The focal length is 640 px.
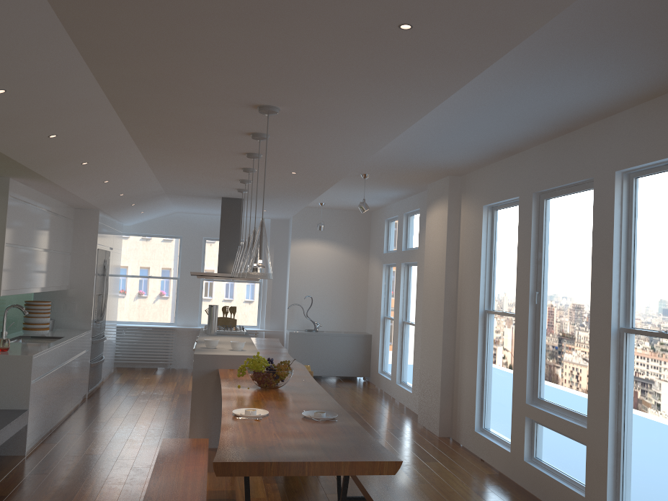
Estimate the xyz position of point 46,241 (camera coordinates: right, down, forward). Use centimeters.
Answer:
(-294, -10, 656)

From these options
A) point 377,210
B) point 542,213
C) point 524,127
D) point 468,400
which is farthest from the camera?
point 377,210

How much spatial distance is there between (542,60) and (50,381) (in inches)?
198

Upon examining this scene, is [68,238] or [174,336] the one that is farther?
[174,336]

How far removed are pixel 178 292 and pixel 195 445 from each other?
21.2 feet

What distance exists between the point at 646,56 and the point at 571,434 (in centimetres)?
257

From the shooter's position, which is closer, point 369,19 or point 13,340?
point 369,19

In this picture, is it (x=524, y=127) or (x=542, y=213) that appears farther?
(x=542, y=213)

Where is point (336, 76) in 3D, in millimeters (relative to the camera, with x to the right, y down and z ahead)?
(11, -835, 3056)

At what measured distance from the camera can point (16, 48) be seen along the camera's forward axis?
2.69m

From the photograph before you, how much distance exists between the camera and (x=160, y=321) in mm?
10505

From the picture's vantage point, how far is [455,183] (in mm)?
6696

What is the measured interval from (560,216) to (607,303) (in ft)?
3.20

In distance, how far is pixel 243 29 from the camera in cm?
254

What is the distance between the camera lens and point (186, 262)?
10.5 m

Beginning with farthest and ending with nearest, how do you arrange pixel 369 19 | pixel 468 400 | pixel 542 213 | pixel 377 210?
pixel 377 210, pixel 468 400, pixel 542 213, pixel 369 19

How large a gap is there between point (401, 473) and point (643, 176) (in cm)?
238

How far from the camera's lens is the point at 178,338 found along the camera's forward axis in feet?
34.3

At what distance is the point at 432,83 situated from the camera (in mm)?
3101

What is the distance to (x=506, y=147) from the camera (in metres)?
5.22

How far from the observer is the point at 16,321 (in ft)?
23.3

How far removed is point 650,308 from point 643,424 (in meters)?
0.69

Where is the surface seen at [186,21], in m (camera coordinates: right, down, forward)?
(-0.57, -0.89, 2.49)
